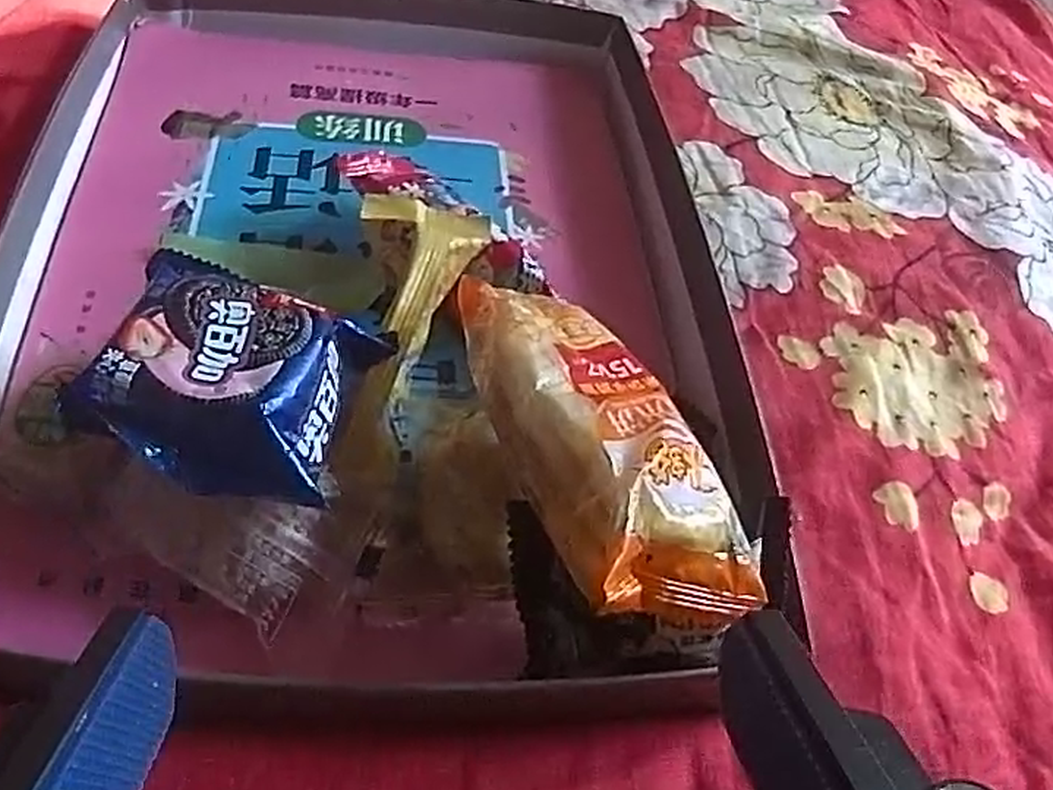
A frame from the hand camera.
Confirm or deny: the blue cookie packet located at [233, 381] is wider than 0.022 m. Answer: Yes
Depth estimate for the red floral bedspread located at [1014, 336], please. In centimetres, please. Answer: 32.6
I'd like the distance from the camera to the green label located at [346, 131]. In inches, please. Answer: 13.7
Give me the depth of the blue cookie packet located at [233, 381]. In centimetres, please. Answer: 19.0
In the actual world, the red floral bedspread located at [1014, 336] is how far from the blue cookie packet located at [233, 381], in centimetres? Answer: 31.2
